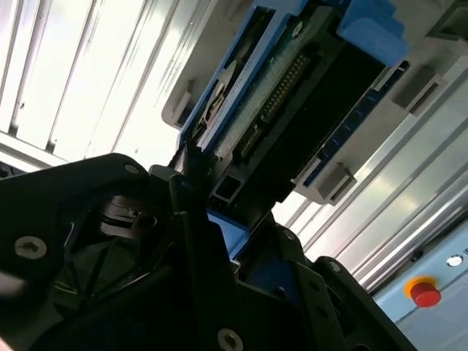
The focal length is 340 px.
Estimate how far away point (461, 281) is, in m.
0.396
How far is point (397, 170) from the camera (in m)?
0.358
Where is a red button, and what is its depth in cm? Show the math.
Pixel: (426, 295)
Edge pixels: (416, 304), (434, 286)
Apparent size = √((434 - 416)² + (304 - 286)²) = 25 px
True size ≈ 2.9 cm
Distance = focal length · true size / apparent size = 340 · 2.9 / 25 = 39.4 cm
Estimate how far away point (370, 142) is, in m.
0.335
